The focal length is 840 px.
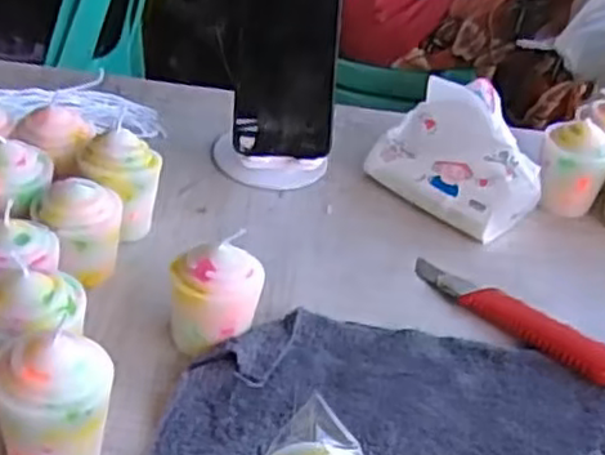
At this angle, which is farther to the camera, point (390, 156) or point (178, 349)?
point (390, 156)

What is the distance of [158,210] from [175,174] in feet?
0.16

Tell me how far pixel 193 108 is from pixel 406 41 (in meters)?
0.82

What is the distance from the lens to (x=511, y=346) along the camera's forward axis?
56.3 cm

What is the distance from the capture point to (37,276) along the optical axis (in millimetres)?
443

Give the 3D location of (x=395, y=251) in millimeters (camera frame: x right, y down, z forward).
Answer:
(71, 19, 639)

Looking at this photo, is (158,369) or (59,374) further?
(158,369)

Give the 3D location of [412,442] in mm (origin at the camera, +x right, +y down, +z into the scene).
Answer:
(64, 124, 480)

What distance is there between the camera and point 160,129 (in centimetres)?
72.7

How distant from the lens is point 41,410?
38.9 centimetres

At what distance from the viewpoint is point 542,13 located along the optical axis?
60.15 inches

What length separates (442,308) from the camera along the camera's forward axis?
591 millimetres

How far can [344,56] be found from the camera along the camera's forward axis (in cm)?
155.0

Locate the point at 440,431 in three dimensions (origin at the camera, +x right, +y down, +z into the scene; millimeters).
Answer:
(82, 120, 491)

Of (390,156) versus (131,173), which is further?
(390,156)

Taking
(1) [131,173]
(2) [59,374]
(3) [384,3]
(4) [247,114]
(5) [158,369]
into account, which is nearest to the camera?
(2) [59,374]

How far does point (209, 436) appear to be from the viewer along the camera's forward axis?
0.46m

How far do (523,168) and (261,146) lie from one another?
19.9cm

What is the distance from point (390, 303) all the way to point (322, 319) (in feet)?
0.21

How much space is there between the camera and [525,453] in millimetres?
485

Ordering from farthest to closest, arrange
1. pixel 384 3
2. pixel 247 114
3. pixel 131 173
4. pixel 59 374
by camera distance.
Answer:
pixel 384 3, pixel 247 114, pixel 131 173, pixel 59 374

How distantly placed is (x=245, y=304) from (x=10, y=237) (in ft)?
0.47

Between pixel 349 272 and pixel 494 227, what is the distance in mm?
124
